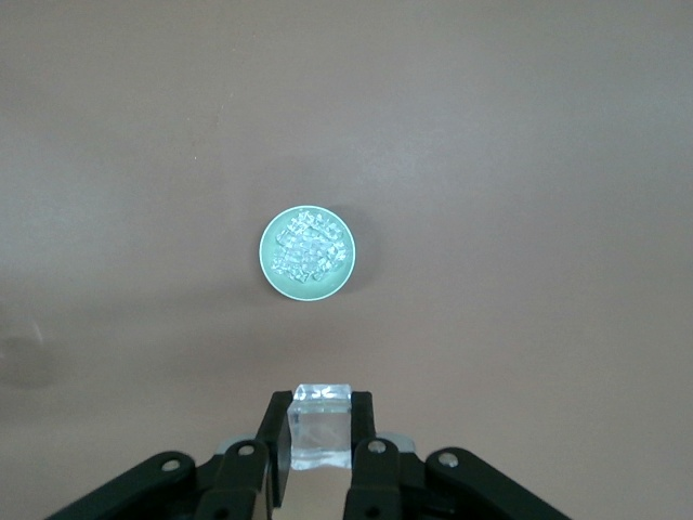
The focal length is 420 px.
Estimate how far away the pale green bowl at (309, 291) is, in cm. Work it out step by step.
Real span ≈ 13.5 cm
Opposite edges: (259, 253), (354, 253)
Span in the image = 354 − 259 = 95 px
Distance = focal length × real span ÷ span in the image = 420 × 13.5 ÷ 95 = 59.7 cm
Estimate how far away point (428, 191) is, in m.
0.625
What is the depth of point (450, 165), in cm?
62.2
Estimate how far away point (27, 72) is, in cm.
59.5
